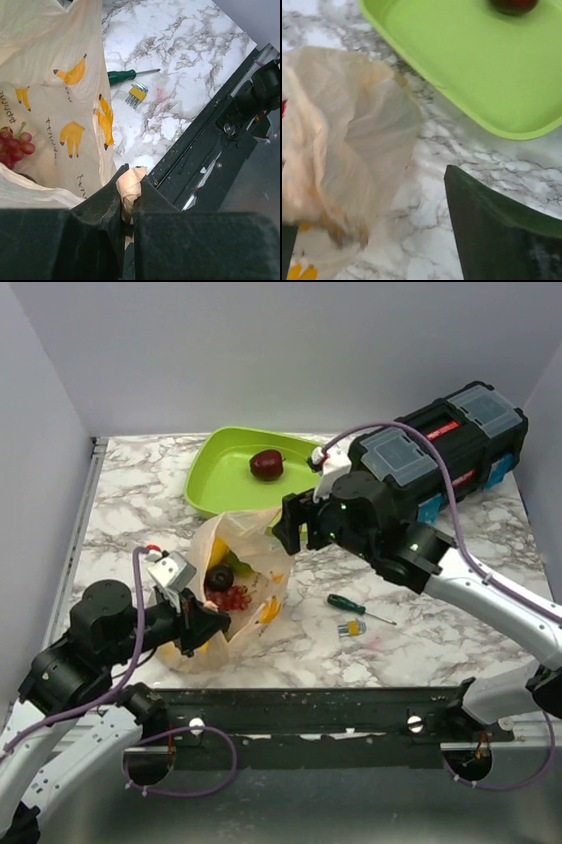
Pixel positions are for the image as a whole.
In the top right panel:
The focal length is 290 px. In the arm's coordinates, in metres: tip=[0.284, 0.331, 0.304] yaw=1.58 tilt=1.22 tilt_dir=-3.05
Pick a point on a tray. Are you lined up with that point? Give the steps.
Tray: pixel (466, 66)
Spot straight below the gripper: (427, 212)
Gap right in the image ≈ 0.074 m
Gap up in the image ≈ 0.215 m
Image right, in the arm's axes = (cos(yaw), sin(yaw)) = (cos(1.58), sin(1.58)) = (-0.009, 1.000)
Image up, in the arm's axes = (-sin(yaw), cos(yaw)) = (-1.000, -0.009)
Move = gap right × image right + gap up × image up = 0.074 × (-0.009, 1.000) + 0.215 × (-1.000, -0.009) = (-0.216, 0.072) m
Target = tip + move = (0.284, 0.331) + (-0.216, 0.072) = (0.068, 0.403) m
Length of the move = √((-0.216)² + 0.072²) = 0.228 m
Lined up (within 0.02 m)? 0.228 ≥ 0.02, so no
